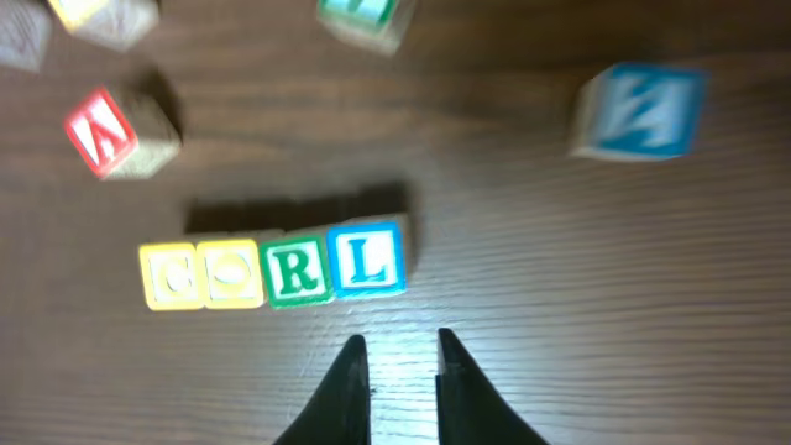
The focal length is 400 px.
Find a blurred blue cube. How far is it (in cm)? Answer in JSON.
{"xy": [640, 110], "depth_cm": 13.9}
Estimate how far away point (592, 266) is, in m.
0.178
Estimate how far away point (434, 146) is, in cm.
18.4
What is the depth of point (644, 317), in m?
0.176
